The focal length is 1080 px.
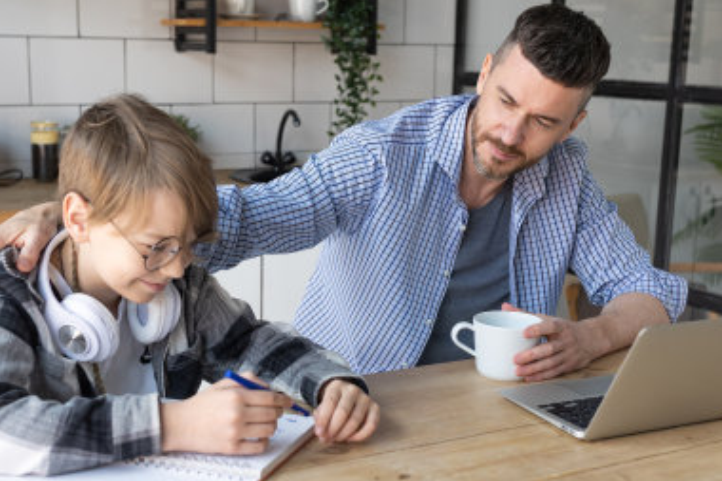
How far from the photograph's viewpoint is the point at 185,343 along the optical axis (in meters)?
1.47

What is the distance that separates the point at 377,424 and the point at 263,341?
0.89 feet

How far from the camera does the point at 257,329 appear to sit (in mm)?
1516

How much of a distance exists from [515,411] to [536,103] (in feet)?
2.08

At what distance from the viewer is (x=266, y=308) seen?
10.8ft

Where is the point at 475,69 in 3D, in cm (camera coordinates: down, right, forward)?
(-62, 42, 398)

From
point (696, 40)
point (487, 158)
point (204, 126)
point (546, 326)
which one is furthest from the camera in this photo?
point (204, 126)

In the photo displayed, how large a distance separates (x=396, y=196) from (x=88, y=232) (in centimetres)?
79

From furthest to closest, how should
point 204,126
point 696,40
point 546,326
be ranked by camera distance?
1. point 204,126
2. point 696,40
3. point 546,326

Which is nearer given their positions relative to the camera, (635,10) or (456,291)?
(456,291)

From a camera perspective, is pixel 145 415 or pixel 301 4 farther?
pixel 301 4

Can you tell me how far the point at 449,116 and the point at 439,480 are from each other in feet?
3.33

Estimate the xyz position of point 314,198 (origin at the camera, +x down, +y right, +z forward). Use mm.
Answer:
(-72, -81, 1885)

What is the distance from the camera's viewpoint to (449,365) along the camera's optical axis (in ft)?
5.21

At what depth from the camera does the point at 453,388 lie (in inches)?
57.8

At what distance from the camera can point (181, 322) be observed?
146 cm

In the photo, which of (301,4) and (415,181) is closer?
(415,181)

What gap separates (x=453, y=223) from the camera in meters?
2.00

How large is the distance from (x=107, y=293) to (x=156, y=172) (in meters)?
0.22

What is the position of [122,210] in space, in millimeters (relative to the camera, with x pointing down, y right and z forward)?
(-35, -275, 1244)

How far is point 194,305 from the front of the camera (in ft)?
4.89

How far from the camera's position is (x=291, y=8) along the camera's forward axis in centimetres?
357

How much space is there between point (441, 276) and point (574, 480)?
856mm
